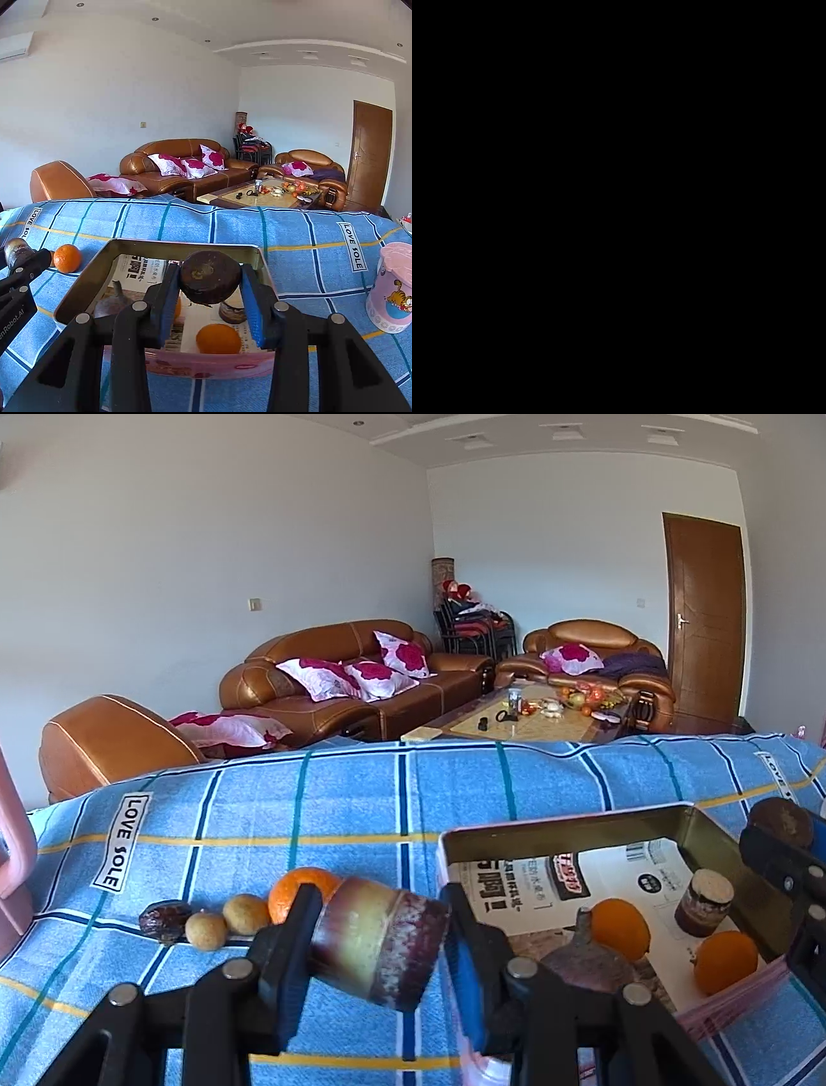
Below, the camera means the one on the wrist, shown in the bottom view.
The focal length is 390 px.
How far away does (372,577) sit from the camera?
11.147ft

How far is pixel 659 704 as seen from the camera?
2.65 m

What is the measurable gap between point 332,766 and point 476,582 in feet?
14.31

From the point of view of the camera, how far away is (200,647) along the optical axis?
2143mm

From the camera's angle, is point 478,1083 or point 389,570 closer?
point 478,1083

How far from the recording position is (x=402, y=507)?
3649 millimetres

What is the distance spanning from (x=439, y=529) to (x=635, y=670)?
2732 millimetres

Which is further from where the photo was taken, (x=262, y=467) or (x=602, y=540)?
(x=602, y=540)

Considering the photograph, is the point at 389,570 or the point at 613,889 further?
the point at 389,570

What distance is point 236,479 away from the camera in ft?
6.86

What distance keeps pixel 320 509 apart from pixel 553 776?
3339 millimetres

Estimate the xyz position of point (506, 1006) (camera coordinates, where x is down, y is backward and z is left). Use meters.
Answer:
(0.051, -0.066, -0.020)

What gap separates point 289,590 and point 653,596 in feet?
11.39

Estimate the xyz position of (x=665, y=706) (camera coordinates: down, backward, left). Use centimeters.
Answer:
(-39.4, -263.9, -200.1)

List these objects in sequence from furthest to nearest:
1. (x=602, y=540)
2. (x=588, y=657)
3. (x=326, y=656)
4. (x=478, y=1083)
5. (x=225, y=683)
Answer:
(x=602, y=540)
(x=588, y=657)
(x=326, y=656)
(x=225, y=683)
(x=478, y=1083)

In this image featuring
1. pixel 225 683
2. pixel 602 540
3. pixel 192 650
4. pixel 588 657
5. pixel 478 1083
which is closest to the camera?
pixel 478 1083

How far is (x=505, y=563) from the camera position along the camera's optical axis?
3.92 meters

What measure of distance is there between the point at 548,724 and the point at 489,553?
3.18 m

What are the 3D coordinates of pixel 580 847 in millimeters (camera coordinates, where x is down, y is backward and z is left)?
(66, -250, -119)

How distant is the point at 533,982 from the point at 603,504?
4575mm

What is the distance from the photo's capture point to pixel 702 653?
3.18 m

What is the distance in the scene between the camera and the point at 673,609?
3.21 metres

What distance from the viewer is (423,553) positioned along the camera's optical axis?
4.06 m
